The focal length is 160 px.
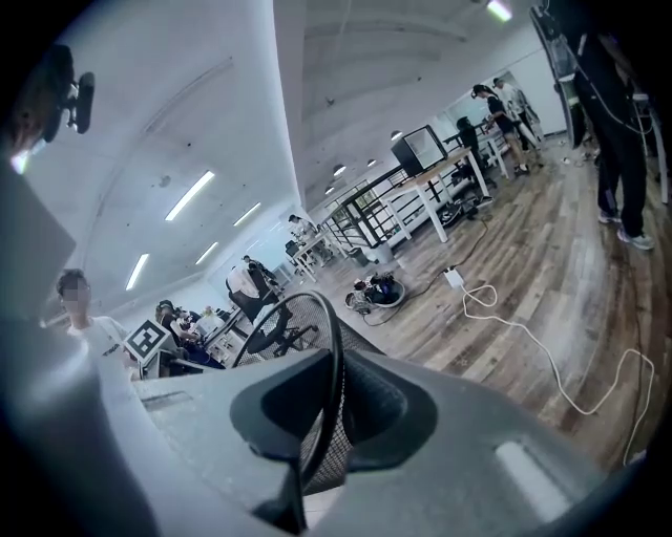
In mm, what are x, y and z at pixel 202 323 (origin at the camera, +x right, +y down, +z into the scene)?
(-1743, 690, 1616)

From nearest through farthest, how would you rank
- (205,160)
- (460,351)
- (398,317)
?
(460,351) → (398,317) → (205,160)

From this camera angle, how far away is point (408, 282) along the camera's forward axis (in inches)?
59.07

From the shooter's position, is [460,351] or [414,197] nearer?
[460,351]

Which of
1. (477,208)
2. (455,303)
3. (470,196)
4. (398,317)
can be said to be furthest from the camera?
(470,196)

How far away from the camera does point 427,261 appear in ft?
5.114

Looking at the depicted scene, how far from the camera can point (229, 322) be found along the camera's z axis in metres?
1.505

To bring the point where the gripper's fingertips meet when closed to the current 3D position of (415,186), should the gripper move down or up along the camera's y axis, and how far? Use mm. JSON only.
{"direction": "up", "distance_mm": 925}

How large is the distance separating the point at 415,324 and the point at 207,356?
2.188 metres

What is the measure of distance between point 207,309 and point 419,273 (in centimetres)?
246.2

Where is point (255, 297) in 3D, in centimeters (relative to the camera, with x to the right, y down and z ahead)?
(-96.0, 32.1, 172.5)

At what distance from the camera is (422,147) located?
1519mm

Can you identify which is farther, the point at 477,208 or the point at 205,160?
the point at 205,160

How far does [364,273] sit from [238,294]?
1.729 metres

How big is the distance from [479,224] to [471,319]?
127.6 cm

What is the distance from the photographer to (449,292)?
1.063 m

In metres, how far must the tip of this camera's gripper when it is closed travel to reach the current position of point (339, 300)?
2.063

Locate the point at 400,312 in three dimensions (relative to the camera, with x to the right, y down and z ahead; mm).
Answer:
(527, 352, 1251)

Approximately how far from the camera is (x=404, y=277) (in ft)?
5.294

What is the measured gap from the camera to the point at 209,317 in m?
1.592

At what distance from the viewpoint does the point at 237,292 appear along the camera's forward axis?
168.9 cm

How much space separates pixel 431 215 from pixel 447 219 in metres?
0.518

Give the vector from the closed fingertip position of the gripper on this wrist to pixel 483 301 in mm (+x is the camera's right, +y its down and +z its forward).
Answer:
(952, 151, 695)

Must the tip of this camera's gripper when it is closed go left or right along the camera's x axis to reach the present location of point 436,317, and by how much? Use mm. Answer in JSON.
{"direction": "right", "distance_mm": 697}

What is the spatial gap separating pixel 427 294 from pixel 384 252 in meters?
1.015

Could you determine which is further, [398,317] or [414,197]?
[414,197]

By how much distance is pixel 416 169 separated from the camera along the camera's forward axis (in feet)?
5.407
